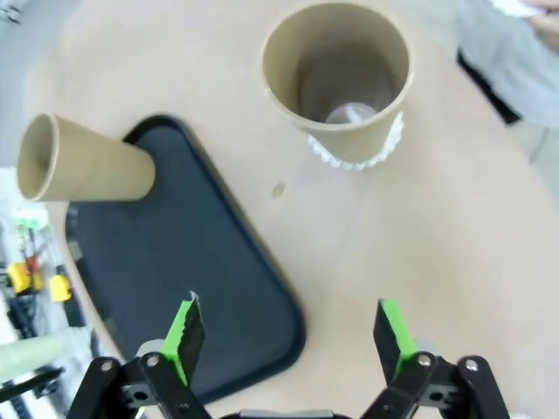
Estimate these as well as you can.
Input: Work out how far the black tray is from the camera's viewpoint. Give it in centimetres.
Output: 37.2 cm
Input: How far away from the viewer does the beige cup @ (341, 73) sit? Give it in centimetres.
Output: 23.5 cm
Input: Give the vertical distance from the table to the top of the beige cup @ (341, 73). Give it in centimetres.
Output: 16.1 cm
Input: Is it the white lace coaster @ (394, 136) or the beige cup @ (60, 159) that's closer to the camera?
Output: the beige cup
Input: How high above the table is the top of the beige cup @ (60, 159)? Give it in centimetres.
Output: 16.1 cm
